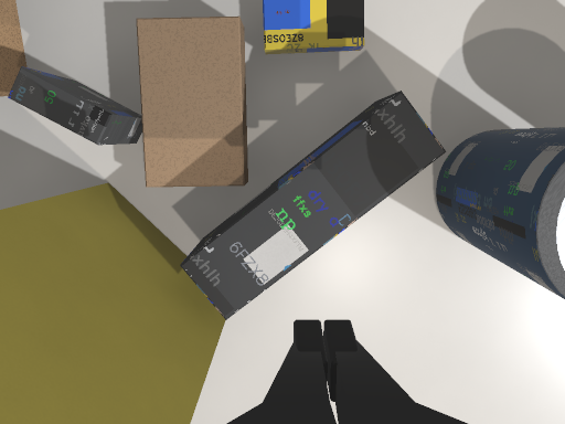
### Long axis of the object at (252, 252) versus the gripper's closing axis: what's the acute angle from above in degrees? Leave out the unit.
38

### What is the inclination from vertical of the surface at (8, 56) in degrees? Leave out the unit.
0

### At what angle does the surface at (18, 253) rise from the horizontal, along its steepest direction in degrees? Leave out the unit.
90

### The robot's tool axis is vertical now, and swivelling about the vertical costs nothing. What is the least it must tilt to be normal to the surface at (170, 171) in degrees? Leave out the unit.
0

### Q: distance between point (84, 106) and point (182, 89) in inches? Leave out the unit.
2

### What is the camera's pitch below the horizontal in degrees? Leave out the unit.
81

